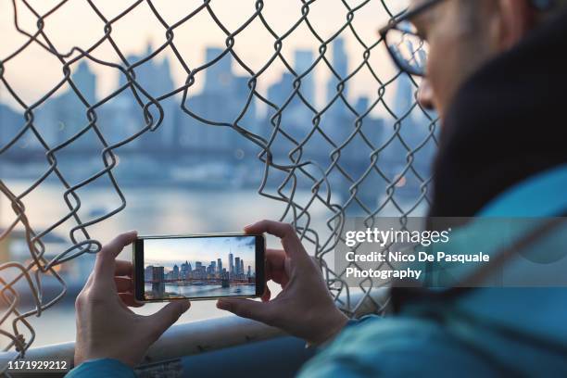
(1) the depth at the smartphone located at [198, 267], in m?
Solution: 1.009 m.
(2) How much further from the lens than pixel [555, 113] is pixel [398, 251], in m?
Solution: 0.612 m.
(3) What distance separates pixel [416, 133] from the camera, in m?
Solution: 1.399 m.
